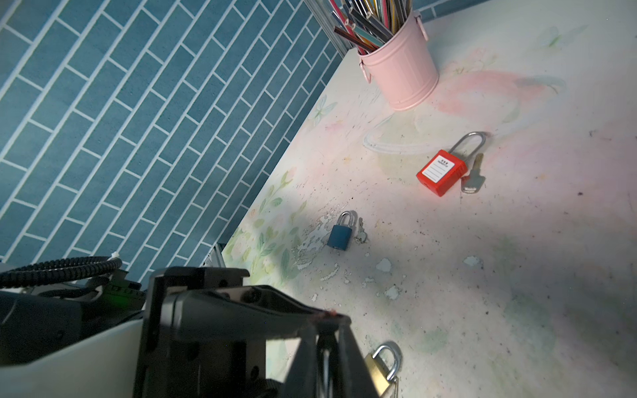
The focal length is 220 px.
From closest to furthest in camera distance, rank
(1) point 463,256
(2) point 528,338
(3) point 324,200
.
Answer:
(2) point 528,338
(1) point 463,256
(3) point 324,200

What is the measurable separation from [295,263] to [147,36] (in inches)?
22.69

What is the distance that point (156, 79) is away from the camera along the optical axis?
0.531 metres

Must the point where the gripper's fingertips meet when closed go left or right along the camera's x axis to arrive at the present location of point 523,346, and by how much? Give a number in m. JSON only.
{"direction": "right", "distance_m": 0.167}

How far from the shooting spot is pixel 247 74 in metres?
0.627

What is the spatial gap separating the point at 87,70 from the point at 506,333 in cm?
80.2

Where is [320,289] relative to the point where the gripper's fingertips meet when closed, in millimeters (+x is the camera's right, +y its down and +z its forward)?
(-4, 71, 262)

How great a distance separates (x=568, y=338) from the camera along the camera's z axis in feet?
0.565

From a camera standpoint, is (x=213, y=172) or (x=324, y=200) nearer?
(x=324, y=200)

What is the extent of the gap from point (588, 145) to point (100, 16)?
81.0cm

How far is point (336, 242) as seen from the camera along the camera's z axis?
360 millimetres

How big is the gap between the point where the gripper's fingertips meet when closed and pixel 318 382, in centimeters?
1.6

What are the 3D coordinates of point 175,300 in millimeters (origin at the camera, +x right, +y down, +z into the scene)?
(-74, 43, 110)

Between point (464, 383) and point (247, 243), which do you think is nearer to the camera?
point (464, 383)

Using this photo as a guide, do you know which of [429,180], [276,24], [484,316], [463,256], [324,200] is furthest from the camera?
[276,24]

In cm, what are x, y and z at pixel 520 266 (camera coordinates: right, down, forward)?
(18.4, 5.0, 21.0)

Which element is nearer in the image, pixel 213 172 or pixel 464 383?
pixel 464 383

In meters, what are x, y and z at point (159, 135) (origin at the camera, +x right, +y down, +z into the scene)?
(-0.415, -0.171, 0.565)

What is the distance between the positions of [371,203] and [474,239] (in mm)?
153

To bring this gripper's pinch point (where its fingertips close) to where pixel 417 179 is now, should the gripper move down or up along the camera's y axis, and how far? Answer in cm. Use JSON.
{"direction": "up", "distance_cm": 8.9}

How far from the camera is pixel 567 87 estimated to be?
25.0 cm

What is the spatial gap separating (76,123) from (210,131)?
26.0 cm

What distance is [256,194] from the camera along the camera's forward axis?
0.747m

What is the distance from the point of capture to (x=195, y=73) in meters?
0.565

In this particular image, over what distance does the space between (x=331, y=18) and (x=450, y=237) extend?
28.34 inches

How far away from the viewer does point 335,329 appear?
0.318ft

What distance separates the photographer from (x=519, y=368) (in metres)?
0.182
